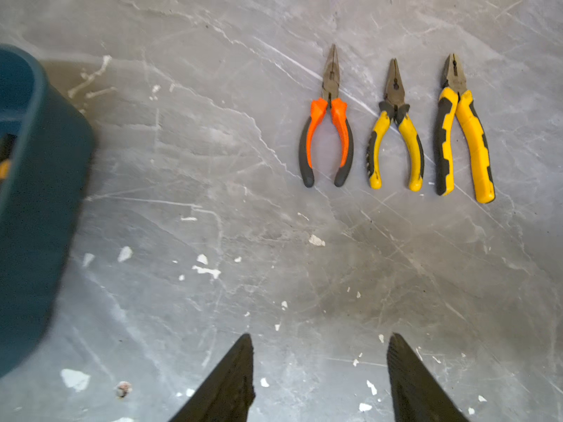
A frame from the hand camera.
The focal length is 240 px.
- If the robot picked up the pliers at pixel (328, 98), would it need to carry it left or right to reach the teal storage box at pixel (45, 207)?
= left
- To get the pliers at pixel (328, 98) onto the teal storage box at pixel (45, 207), is the required image direction down or up?
= down
- The pliers at pixel (328, 98) is where the teal storage box at pixel (45, 207) needs to go. Does it have to move closer to the camera or farther from the camera?
= farther
